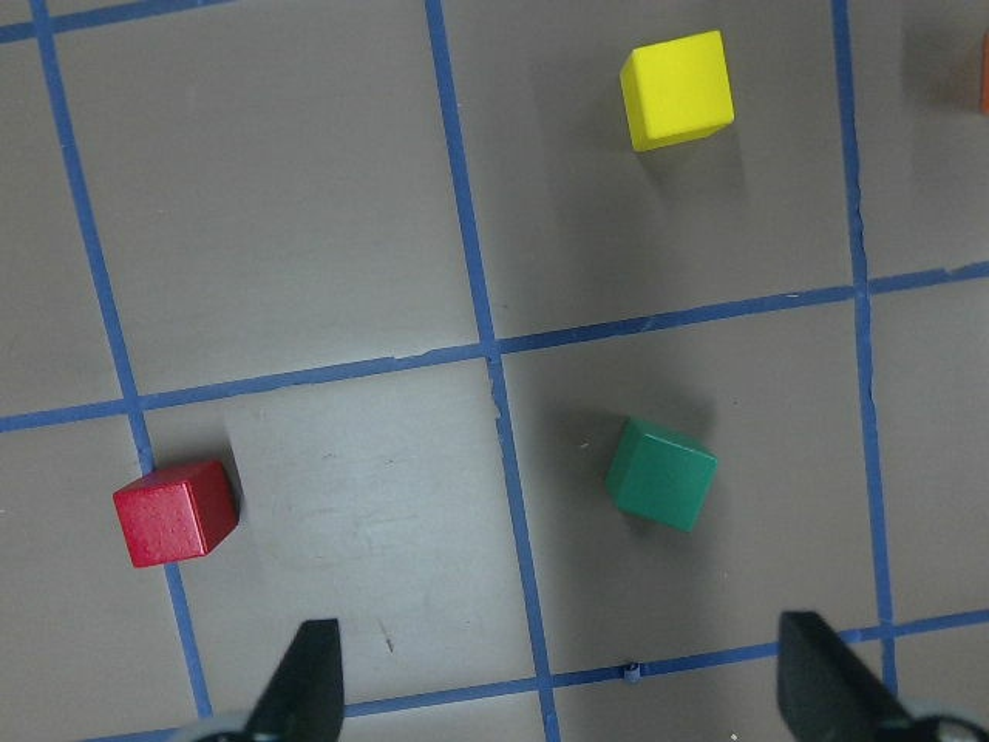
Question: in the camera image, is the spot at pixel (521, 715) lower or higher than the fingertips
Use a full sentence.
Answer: The spot at pixel (521, 715) is lower in the camera image.

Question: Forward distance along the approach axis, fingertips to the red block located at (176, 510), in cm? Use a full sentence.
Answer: The fingertips would draw even with the red block located at (176, 510) after a forward move of 26.6 centimeters.

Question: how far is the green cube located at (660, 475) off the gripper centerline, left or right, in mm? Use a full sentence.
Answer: Measured sideways from the fingers, the position of the green cube located at (660, 475) is 81 millimeters right.

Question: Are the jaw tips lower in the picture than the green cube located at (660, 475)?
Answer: Yes.

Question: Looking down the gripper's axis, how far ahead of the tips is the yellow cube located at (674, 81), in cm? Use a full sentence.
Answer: The yellow cube located at (674, 81) lies ahead of the gripper tips, along the gripper axis, by 25.8 centimeters.

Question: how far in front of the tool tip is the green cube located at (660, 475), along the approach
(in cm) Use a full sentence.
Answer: Projected onto the approach axis, the distance from the fingertips to the green cube located at (660, 475) comes to 26.2 centimeters.

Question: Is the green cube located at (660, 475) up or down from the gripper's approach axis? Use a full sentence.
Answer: In the tool frame, the vertical direction toward the green cube located at (660, 475) is down.

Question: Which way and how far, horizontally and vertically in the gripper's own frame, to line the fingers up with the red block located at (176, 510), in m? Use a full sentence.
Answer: In the gripper frame, pointing the fingers straight at the red block located at (176, 510) calls for a shift of 0.209 meters left and 0.056 meters down.

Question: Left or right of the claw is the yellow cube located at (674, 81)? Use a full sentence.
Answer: To reach the yellow cube located at (674, 81), the hand has to go right.

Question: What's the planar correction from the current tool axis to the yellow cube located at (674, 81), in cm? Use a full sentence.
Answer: The sideways and vertical offset from the gripper's axis to the yellow cube located at (674, 81) is 8.2 centimeters right and 19.1 centimeters up.

